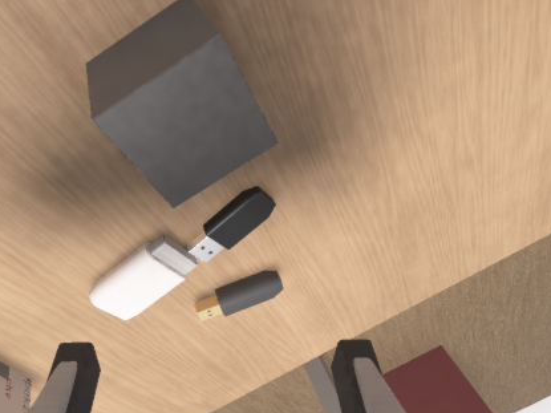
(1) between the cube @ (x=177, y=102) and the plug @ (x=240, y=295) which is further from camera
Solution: The plug.
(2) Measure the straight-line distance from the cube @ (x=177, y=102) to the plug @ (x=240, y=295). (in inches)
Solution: 5 in.
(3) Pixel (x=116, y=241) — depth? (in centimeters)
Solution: 17 cm.
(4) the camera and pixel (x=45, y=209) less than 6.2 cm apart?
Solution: Nope.
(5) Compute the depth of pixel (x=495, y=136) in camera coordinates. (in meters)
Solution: 0.22 m.
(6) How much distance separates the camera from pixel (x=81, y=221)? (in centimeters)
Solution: 16 cm.
